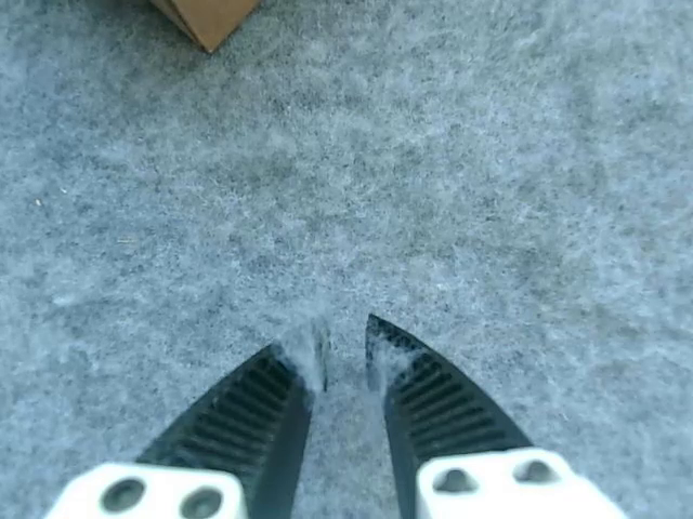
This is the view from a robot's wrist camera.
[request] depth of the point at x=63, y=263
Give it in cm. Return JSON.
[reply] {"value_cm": 14.3}
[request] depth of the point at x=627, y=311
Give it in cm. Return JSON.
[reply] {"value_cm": 12.8}
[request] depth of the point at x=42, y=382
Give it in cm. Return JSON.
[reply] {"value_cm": 14.1}
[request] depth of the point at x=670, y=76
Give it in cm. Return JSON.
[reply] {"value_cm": 13.2}
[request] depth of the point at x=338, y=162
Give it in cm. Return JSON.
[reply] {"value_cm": 13.9}
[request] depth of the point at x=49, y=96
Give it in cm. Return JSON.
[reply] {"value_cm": 14.9}
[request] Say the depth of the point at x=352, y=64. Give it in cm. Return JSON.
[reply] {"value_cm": 14.1}
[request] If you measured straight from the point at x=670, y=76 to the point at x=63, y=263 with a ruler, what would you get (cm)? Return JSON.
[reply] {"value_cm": 17.8}
